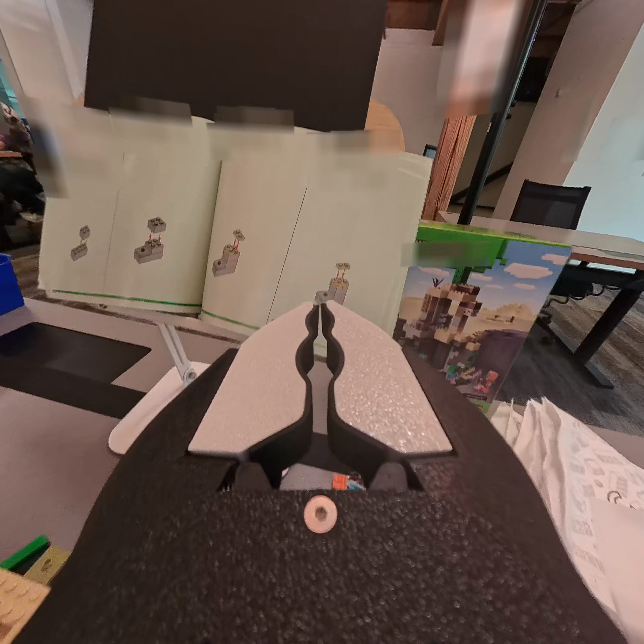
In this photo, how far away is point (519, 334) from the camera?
0.32 m

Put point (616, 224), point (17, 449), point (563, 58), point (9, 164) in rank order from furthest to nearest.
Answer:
1. point (563, 58)
2. point (616, 224)
3. point (9, 164)
4. point (17, 449)

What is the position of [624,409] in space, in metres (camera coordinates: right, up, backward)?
(1.621, -0.469, -1.476)

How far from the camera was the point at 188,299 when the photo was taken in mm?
260

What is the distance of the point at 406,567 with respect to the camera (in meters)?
0.04

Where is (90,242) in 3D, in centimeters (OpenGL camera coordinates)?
(-22.7, 7.8, -26.7)

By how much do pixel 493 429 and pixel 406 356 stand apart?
0.03m

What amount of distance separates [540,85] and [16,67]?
7.86 m

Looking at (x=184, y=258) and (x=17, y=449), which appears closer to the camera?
(x=184, y=258)

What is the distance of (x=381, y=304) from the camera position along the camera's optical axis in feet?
0.81

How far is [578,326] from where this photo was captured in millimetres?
2268

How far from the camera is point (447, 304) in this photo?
1.033ft

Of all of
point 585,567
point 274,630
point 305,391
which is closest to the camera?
point 274,630

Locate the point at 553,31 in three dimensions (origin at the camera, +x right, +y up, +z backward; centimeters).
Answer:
(355.0, 446.4, -421.8)

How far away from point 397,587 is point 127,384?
0.48 metres

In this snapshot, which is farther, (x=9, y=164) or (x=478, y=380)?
(x=9, y=164)

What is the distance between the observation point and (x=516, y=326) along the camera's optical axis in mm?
314

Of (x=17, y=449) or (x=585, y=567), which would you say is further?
(x=17, y=449)

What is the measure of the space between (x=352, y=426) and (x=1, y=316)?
76.2 centimetres

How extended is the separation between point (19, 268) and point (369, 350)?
10.877 feet

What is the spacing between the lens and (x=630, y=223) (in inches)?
138.69

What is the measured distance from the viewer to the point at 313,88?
23.7cm

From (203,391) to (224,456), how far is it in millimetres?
23
